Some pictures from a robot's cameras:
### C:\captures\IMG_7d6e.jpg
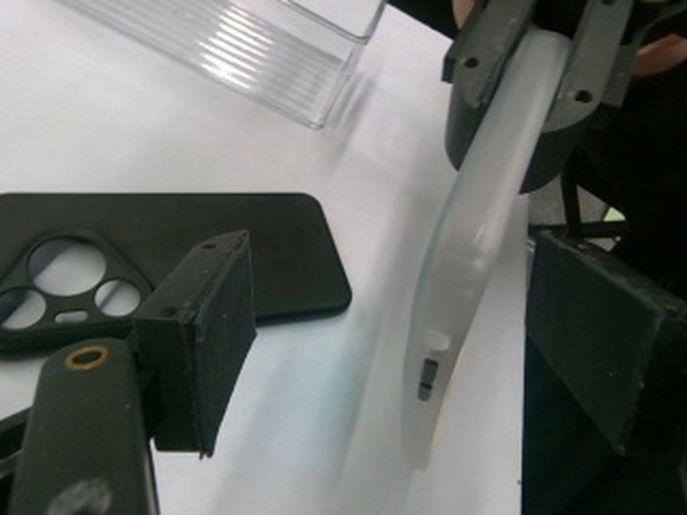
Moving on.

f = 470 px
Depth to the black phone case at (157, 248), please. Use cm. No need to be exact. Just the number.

22

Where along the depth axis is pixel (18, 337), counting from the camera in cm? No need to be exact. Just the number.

18

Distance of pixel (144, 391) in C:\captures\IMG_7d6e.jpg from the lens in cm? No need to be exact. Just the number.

7

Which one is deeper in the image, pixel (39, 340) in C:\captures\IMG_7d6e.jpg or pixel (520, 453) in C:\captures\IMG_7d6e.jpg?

pixel (520, 453) in C:\captures\IMG_7d6e.jpg

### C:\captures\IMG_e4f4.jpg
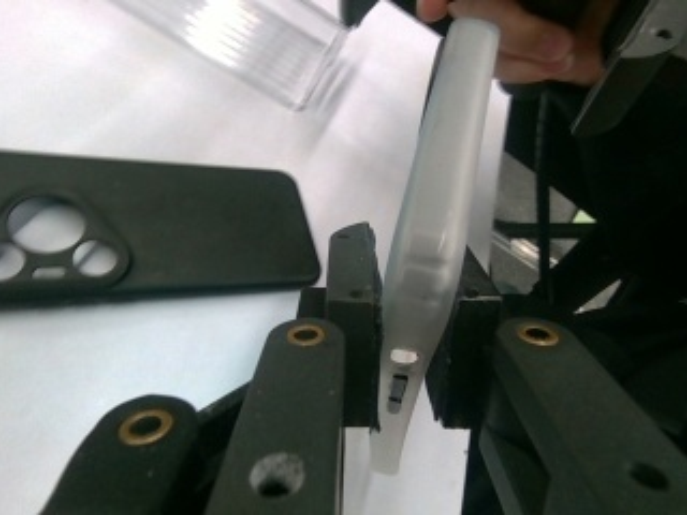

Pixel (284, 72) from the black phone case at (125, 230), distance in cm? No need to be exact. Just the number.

19

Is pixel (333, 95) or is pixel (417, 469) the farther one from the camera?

pixel (333, 95)

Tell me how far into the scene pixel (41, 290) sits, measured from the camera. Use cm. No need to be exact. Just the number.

19

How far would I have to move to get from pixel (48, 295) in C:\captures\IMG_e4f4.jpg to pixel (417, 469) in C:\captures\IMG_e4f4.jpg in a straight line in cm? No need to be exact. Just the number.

19

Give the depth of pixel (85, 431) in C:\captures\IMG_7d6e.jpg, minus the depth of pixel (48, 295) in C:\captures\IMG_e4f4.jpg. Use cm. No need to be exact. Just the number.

-14

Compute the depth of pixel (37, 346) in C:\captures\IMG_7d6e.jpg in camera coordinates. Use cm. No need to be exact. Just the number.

18

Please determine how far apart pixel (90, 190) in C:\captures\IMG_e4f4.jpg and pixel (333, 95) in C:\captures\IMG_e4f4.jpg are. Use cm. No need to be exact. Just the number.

20

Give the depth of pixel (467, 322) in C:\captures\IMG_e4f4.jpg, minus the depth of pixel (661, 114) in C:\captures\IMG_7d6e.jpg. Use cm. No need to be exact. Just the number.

-18

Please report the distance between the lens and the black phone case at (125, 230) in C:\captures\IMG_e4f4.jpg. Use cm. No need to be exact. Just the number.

22

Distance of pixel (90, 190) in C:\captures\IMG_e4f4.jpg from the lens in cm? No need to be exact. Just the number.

22

